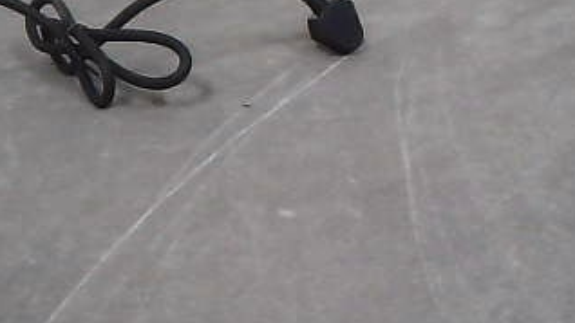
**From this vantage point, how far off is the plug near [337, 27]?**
The plug near [337, 27] appears at a camera distance of 54.9 centimeters.

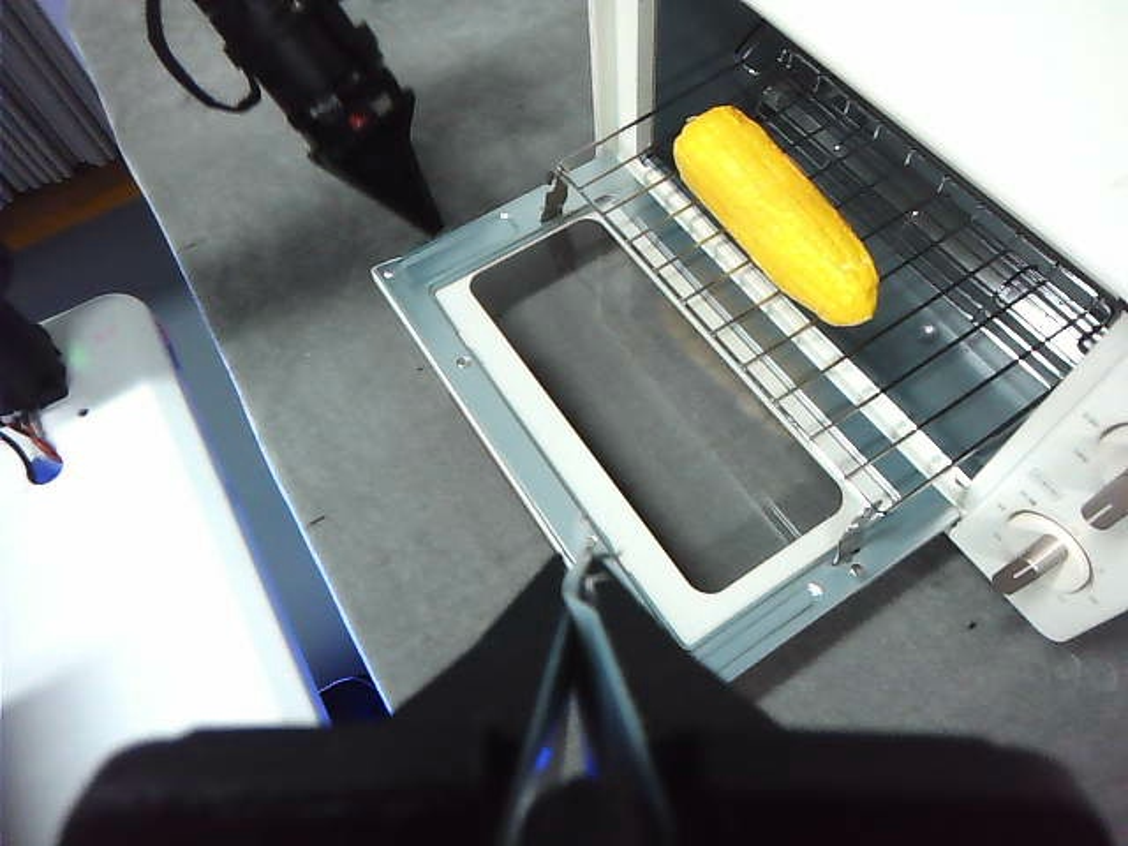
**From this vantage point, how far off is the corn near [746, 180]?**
The corn near [746, 180] appears at a camera distance of 37.7 centimeters.

